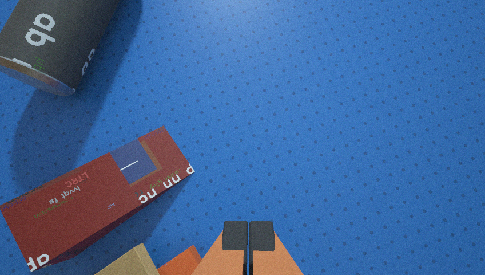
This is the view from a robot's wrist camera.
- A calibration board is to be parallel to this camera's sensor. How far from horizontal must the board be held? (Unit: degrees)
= 13
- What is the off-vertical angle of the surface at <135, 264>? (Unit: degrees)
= 73
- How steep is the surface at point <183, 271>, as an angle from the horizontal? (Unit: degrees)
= 0
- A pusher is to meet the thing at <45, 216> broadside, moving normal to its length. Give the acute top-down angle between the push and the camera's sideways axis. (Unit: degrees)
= 55
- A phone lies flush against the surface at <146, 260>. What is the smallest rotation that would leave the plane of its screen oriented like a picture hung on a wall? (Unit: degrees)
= 17
